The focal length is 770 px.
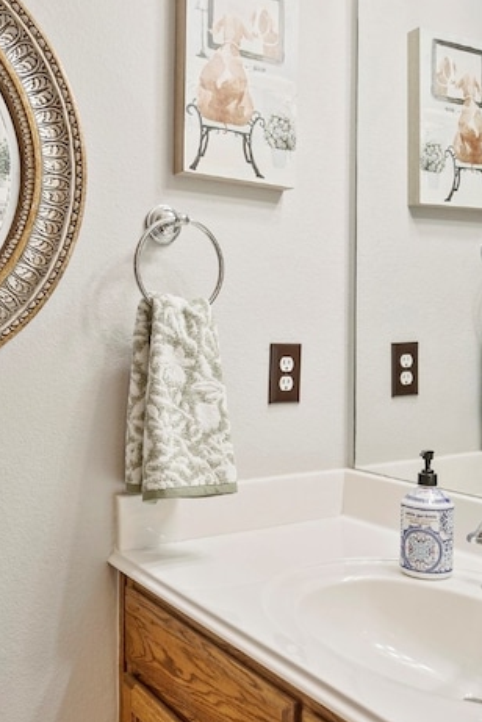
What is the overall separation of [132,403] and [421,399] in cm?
56

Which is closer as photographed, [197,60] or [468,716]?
[468,716]

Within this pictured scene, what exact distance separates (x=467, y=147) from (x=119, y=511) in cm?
86

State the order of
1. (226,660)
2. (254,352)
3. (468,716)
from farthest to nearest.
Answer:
(254,352), (226,660), (468,716)

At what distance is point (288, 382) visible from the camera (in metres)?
1.50

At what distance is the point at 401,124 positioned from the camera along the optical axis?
152 cm

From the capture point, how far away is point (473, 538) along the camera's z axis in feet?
3.48

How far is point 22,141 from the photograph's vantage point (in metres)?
1.21

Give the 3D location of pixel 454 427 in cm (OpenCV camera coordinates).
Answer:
(38, 13, 140)

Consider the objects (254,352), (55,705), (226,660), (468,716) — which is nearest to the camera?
(468,716)

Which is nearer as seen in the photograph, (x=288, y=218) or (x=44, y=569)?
(x=44, y=569)

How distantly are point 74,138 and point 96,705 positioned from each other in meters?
0.95

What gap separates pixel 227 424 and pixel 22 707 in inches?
23.1

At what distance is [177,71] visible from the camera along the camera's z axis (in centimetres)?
139

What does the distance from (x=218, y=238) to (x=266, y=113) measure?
243 mm

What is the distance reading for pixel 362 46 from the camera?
161 centimetres

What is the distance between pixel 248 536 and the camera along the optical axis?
1.39 meters

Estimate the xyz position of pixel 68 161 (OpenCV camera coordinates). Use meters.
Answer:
(-0.27, -0.30, 1.25)

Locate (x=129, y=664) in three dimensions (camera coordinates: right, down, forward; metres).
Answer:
(-0.19, 0.52, 1.25)

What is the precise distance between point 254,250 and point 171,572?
63 cm

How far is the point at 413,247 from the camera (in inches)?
58.9

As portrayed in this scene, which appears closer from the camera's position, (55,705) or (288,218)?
(55,705)

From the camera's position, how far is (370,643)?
1.12m
